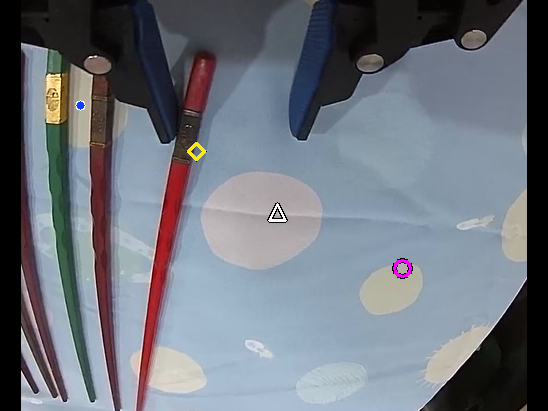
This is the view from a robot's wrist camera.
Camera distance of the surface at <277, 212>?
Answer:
14.6 centimeters
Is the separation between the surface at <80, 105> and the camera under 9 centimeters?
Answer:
no
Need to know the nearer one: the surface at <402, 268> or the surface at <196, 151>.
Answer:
the surface at <196, 151>
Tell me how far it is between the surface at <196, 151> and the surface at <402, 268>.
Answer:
11.1 centimeters
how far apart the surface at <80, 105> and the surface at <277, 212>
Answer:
8.8 centimeters
